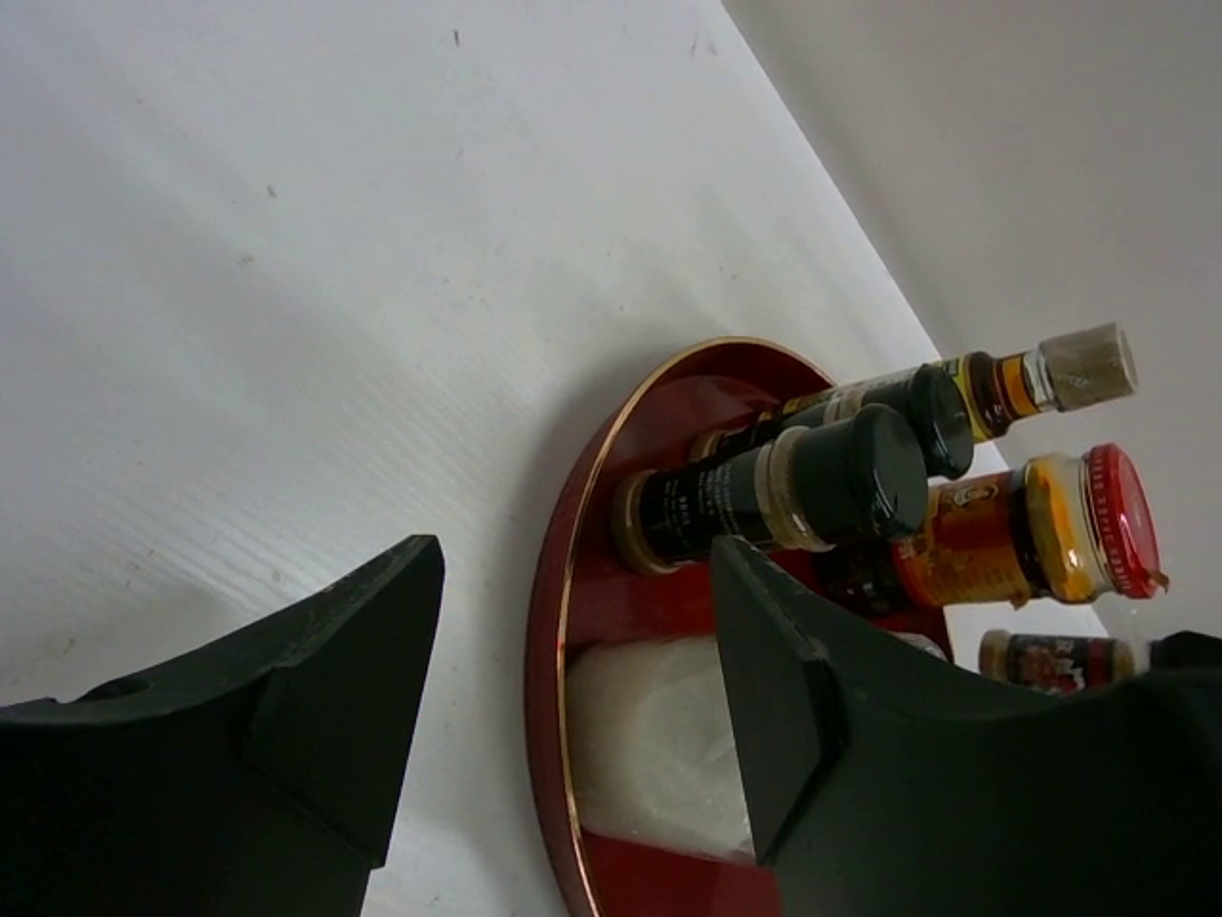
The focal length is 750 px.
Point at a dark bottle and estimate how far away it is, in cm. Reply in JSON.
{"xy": [837, 482], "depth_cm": 21.3}
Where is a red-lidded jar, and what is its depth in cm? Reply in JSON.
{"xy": [1058, 526], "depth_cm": 29.7}
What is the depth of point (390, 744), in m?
0.116
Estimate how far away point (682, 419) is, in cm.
32.4
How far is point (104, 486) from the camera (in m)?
0.169
